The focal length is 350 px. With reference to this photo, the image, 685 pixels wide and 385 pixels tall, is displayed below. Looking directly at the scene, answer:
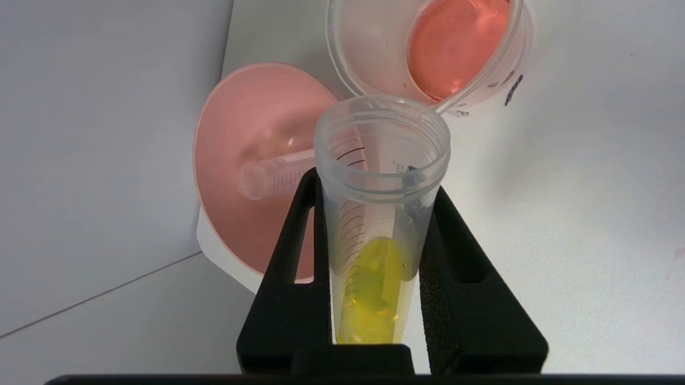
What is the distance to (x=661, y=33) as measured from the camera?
0.597 feet

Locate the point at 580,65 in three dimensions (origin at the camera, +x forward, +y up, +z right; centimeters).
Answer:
(20.1, 7.3, 14.2)

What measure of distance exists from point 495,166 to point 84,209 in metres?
0.32

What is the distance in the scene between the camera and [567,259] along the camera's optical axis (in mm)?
227

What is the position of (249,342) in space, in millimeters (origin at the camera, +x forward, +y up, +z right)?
(66, -29, -17)

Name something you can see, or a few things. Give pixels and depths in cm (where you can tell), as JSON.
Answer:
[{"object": "beaker", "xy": [364, 58]}, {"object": "pink bowl", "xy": [240, 122], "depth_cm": 27.1}, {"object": "empty clear tube", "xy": [272, 174]}]

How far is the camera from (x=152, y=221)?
34.6 centimetres

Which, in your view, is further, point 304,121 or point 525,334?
point 304,121

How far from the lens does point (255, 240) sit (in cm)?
27.5

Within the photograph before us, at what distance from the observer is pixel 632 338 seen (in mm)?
218

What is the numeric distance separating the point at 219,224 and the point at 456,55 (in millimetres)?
213

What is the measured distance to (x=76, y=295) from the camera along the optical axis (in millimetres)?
309

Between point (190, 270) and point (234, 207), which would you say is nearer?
point (234, 207)

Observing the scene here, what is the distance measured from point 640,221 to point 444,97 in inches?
5.48

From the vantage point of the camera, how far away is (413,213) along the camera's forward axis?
9.5 centimetres

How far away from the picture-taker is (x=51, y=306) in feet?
0.96

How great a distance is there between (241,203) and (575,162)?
24.1cm

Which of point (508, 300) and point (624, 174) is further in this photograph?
point (624, 174)
